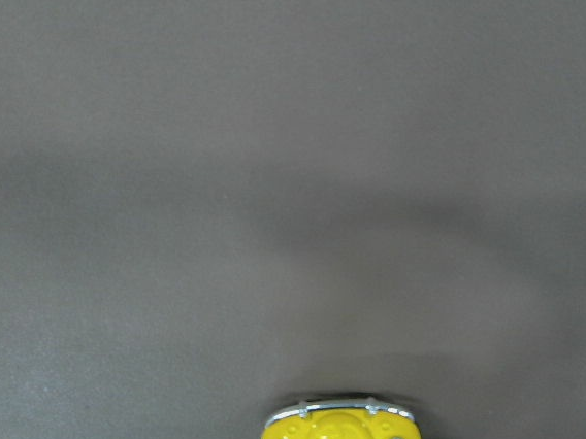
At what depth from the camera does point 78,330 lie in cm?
13.8

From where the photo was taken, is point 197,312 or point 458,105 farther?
point 197,312

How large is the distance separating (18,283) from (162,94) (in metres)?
0.068

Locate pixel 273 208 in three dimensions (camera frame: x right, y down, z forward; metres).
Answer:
(-0.005, -0.003, 0.121)

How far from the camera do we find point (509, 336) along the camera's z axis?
13.5cm

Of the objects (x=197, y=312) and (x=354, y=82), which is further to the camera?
(x=197, y=312)

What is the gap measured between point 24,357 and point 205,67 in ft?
0.333

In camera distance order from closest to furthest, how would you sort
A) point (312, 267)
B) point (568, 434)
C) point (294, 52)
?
point (294, 52) < point (312, 267) < point (568, 434)

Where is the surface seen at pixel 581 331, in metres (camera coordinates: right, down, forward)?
(0.083, 0.032, 0.134)

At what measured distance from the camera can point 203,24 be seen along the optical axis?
10.4 centimetres

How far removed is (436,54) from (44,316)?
12.4 cm

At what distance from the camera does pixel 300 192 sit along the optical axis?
0.119 metres

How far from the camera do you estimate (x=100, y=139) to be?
0.377 feet

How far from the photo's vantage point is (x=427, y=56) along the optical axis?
0.105m

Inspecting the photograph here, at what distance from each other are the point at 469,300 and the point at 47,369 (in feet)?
0.409

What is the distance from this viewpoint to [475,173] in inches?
4.57

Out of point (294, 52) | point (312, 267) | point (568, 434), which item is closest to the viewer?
point (294, 52)

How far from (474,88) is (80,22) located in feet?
0.287

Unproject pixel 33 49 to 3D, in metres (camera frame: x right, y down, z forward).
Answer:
(-0.057, -0.037, 0.107)

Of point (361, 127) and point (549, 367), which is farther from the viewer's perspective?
point (549, 367)

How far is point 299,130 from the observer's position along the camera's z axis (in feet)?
0.371

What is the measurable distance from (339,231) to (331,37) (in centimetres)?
4.7

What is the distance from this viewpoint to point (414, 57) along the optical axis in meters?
0.106
